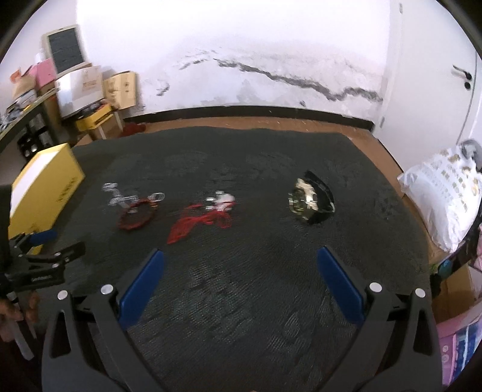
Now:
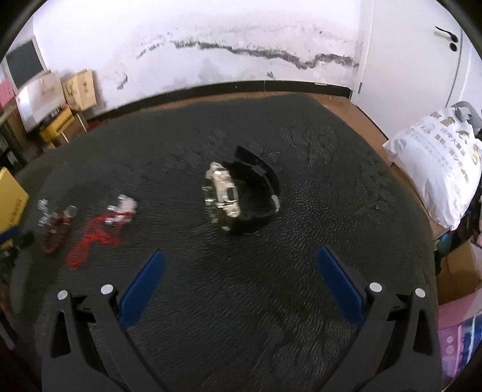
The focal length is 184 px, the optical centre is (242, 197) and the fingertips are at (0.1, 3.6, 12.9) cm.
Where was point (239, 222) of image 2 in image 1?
[315, 214]
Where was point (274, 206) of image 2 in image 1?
[332, 208]
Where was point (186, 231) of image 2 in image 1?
[276, 219]
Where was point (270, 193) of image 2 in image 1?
[329, 201]
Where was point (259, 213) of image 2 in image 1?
[326, 210]
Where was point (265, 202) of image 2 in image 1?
[327, 205]
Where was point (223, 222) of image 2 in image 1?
[306, 214]
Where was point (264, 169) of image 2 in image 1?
[324, 187]
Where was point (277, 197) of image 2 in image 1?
[333, 204]
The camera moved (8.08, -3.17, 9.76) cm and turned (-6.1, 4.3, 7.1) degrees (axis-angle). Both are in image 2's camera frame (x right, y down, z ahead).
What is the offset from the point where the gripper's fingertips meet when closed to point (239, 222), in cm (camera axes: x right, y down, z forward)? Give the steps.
In image 1: (315, 214)
Lens distortion: too large to triangulate
Estimated depth ~ 13.7 cm
Right of the camera = (x - centre x) * depth / focal length = (239 - 242) * 13.7 / 184 = -0.2 cm
Down from the camera = (y - centre y) * depth / focal length = (222 - 197) * 13.7 / 184 = 1.9 cm
From the fingertips = (right, down, depth) - fingertips = (-0.2, 1.9, 13.7) - (0.1, 3.6, 12.9) = (-0.3, -1.7, 0.8) cm
Would closing now pinch that exact spot? maybe
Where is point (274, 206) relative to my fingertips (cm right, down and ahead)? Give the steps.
In image 1: (332, 208)
Lens distortion: too large to triangulate
Estimated depth ~ 14.5 cm
Right of the camera = (x - centre x) * depth / focal length = (274 - 242) * 14.5 / 184 = 2.5 cm
Down from the camera = (y - centre y) * depth / focal length = (206 - 197) * 14.5 / 184 = 0.7 cm
From the fingertips = (right, down, depth) - fingertips = (2.5, 0.7, 14.5) - (0.1, 3.6, 12.9) = (2.4, -2.9, 1.6) cm
Would closing now pinch that exact spot? no
